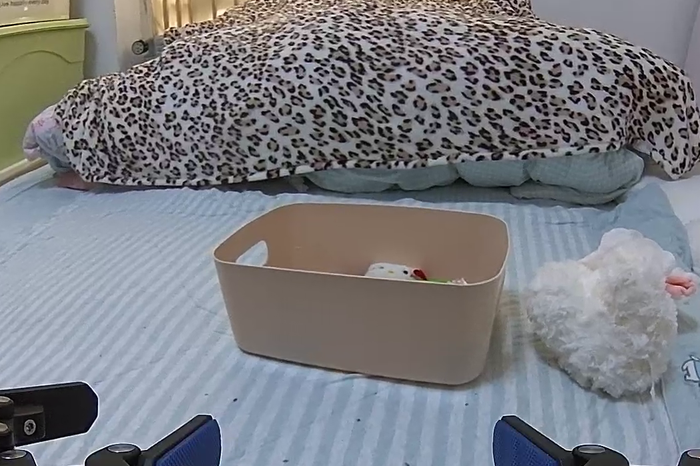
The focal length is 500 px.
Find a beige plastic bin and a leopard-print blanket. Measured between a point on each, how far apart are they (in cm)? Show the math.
Beige plastic bin: at (360, 314), depth ≈ 45.1 cm
Leopard-print blanket: at (380, 87), depth ≈ 85.6 cm
Difference across the image ≈ 41.2 cm
Depth difference = 85.6 − 45.1 = 40.5 cm
Distance = √(difference across the image² + depth difference²) = √(41.2² + 40.5²) = 57.8 cm
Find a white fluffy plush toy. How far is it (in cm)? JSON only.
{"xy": [607, 321], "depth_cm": 43.2}
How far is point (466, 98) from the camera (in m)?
0.839
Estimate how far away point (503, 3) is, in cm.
129.9
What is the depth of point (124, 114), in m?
0.981
